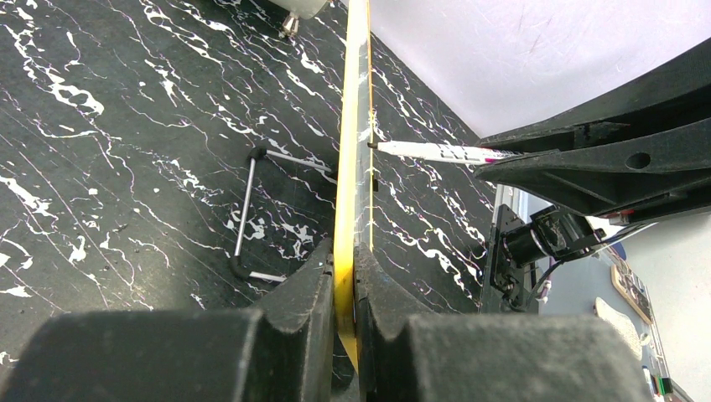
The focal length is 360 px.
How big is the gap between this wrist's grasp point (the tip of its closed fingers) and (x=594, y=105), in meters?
0.156

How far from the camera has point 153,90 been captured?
14.84 inches

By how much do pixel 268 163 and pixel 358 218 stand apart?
307mm

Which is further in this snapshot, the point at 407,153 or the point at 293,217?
the point at 293,217

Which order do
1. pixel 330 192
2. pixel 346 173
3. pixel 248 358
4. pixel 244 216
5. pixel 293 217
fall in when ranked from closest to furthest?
pixel 248 358, pixel 346 173, pixel 244 216, pixel 293 217, pixel 330 192

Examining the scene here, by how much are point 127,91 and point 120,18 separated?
103 mm

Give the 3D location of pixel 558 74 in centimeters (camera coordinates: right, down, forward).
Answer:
(40.2, -25.0, 68.6)

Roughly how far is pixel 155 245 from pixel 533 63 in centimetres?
71.5

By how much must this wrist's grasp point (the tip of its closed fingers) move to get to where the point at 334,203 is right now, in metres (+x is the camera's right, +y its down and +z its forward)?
(-0.016, -0.020, 0.303)

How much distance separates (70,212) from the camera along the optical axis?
0.933ft

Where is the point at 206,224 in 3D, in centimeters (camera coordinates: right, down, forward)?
(-13.6, 1.8, 34.5)

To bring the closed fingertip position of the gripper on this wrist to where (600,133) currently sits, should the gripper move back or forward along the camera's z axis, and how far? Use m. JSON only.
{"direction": "forward", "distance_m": 0.049}

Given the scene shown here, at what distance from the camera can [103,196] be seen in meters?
0.303

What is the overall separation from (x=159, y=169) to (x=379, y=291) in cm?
32.0

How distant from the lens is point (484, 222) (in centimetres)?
63.7

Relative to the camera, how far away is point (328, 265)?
111 millimetres

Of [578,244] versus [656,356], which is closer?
[578,244]

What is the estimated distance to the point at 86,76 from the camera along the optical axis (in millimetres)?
342

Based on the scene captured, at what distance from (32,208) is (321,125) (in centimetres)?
33.0

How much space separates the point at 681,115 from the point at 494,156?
88 millimetres

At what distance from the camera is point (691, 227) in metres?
0.981

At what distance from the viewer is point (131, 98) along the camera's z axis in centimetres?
35.8

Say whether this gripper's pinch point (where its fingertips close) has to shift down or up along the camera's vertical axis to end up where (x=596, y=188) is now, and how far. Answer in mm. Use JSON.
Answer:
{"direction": "up", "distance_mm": 27}

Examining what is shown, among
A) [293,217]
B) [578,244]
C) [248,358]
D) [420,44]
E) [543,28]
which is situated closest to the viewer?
[248,358]

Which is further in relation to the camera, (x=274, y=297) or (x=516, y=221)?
(x=516, y=221)

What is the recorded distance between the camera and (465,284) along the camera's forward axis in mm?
528

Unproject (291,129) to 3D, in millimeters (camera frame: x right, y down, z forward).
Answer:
(-74, -97, 468)
